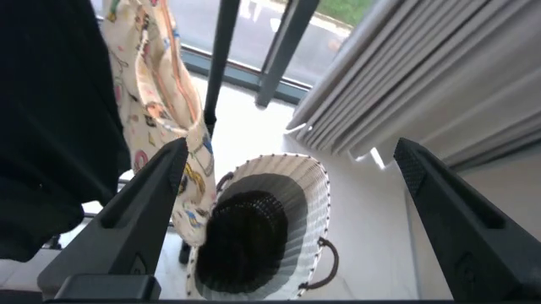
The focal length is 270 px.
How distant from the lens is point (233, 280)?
1.007 metres

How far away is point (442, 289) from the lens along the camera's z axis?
3.843ft

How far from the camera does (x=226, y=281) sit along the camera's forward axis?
994 mm

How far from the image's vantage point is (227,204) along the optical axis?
1.111 m

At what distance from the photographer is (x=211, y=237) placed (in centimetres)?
107.2

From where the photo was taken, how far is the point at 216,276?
3.243 feet

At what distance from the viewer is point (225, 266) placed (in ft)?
3.435

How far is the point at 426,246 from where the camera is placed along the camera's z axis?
129.5 cm

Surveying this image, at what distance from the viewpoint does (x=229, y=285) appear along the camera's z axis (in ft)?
3.228
